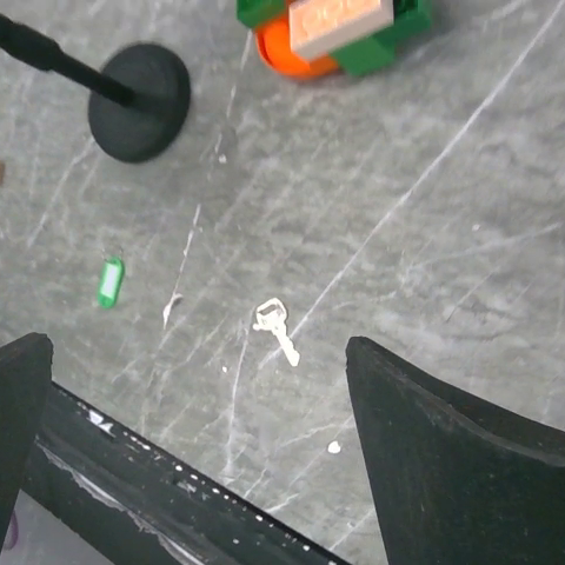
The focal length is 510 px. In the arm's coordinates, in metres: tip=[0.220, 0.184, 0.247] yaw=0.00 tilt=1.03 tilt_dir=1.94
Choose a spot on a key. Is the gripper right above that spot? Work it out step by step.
Key: pixel (270, 312)
Going straight down, the gripper lands at: (390, 324)
Offset right in the image ≈ -0.092 m
Offset up in the image ≈ 0.009 m
Image right, in the arm's axes = (cos(yaw), sin(yaw)) = (cos(0.00), sin(0.00)) = (1.000, 0.000)
Image up, in the arm's axes = (-sin(yaw), cos(yaw)) = (0.000, 1.000)
Move = offset right × image right + offset up × image up = -0.092 × (1.000, 0.000) + 0.009 × (0.000, 1.000) = (-0.092, 0.009) m
Goal = tip + move = (0.220, 0.184) + (-0.092, 0.009) = (0.128, 0.193) m
Length of the move = √((-0.092)² + 0.009²) = 0.092 m
Lined up (within 0.02 m)? 0.092 ≥ 0.02, so no
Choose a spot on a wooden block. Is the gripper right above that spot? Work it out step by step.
Wooden block: pixel (314, 26)
Going straight down, the gripper lands at: (390, 324)
Offset right in the image ≈ -0.029 m
Offset up in the image ≈ 0.195 m
Image right, in the arm's axes = (cos(yaw), sin(yaw)) = (cos(0.00), sin(0.00)) = (1.000, 0.000)
Image up, in the arm's axes = (-sin(yaw), cos(yaw)) = (0.000, 1.000)
Move = offset right × image right + offset up × image up = -0.029 × (1.000, 0.000) + 0.195 × (0.000, 1.000) = (-0.029, 0.195) m
Goal = tip + move = (0.220, 0.184) + (-0.029, 0.195) = (0.191, 0.379) m
Length of the move = √((-0.029)² + 0.195²) = 0.197 m
Lined up (within 0.02 m)? 0.197 ≥ 0.02, so no
